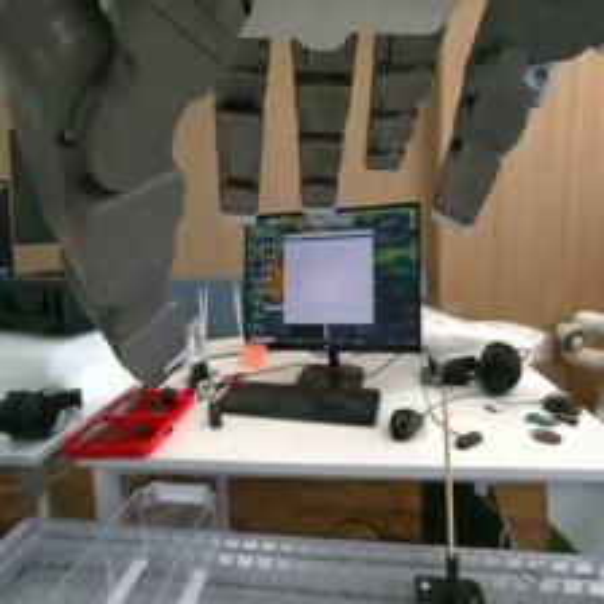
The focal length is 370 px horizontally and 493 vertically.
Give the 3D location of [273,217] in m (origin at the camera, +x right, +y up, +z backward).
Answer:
(-0.101, 0.197, -1.159)

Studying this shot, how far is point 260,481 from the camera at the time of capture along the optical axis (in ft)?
6.972

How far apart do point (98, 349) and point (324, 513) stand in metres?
1.232

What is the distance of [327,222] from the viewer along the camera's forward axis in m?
1.109

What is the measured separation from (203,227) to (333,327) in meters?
1.980

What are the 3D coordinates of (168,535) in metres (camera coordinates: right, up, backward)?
(-0.158, -0.203, -0.421)

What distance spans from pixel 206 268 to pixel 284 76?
1.208m

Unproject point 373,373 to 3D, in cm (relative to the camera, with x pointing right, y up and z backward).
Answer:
(21.1, -17.1, -115.6)

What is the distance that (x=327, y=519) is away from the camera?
1819mm

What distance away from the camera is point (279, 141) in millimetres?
2679

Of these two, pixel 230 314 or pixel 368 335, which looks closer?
pixel 368 335

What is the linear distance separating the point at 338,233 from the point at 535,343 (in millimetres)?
635

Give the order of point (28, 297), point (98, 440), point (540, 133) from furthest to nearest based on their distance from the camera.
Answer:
point (540, 133), point (28, 297), point (98, 440)

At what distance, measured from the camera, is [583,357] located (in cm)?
224.6

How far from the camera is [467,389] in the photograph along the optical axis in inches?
40.21

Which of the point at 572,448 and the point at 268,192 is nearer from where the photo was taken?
the point at 572,448

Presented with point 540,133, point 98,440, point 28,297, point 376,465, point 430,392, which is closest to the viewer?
point 376,465

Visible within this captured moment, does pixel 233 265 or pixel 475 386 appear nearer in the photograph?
pixel 475 386

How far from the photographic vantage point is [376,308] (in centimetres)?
106.7

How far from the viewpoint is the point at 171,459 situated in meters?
0.793

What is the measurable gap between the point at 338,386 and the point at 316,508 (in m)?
1.057

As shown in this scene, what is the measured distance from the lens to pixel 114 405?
3.296 feet

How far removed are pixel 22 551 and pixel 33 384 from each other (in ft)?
2.202
